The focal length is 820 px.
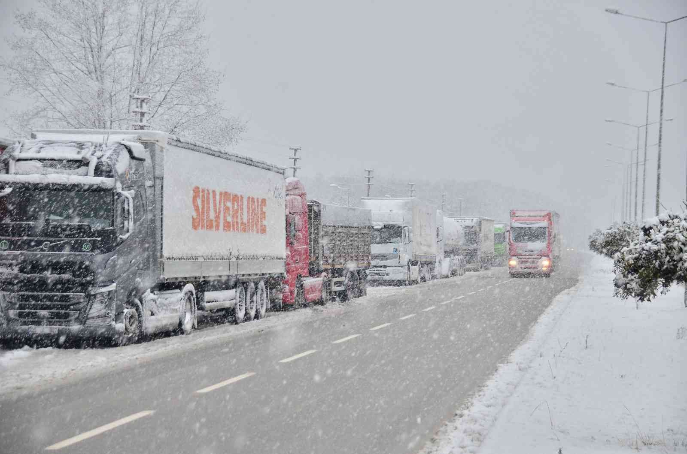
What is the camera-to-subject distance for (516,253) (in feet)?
150

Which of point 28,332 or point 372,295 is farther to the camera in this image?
point 372,295

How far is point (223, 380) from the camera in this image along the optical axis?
10.4 metres

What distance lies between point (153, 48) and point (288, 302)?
1631cm

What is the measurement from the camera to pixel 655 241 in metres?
10.2

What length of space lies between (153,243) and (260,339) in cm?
266

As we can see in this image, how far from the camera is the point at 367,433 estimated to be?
759 centimetres

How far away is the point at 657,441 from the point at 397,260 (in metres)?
29.2

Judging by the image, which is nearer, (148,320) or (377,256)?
(148,320)

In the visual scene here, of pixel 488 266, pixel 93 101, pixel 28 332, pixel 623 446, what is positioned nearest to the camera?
pixel 623 446

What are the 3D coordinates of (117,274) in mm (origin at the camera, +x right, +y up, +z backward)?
(-3771, -786, -13617)

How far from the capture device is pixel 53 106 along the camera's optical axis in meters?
31.6

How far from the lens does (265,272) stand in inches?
792

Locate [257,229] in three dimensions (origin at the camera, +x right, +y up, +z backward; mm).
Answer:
(-2079, -62, -19750)

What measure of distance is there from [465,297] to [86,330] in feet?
56.1

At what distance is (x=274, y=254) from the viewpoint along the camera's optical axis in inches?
820

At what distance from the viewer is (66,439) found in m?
7.11

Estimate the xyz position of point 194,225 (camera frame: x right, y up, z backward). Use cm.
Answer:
(-296, 3, -1625)

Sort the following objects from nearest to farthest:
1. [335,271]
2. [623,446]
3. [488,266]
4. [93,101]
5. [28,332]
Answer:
[623,446], [28,332], [335,271], [93,101], [488,266]

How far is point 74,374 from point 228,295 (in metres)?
7.00

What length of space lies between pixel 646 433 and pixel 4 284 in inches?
401

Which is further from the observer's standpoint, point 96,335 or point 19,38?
point 19,38

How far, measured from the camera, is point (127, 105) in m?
32.7
